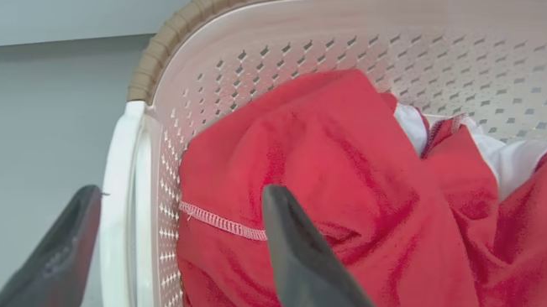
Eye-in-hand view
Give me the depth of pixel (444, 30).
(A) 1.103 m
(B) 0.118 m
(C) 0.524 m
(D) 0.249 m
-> (D) 0.249 m
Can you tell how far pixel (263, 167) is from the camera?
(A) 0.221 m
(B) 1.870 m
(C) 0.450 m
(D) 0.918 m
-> (A) 0.221 m
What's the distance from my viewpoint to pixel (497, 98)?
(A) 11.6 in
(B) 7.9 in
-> (A) 11.6 in
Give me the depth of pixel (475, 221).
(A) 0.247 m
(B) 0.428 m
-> (A) 0.247 m
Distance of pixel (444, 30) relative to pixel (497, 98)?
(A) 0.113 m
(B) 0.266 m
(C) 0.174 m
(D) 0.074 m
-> (D) 0.074 m
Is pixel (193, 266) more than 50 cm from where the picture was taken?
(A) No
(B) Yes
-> (A) No
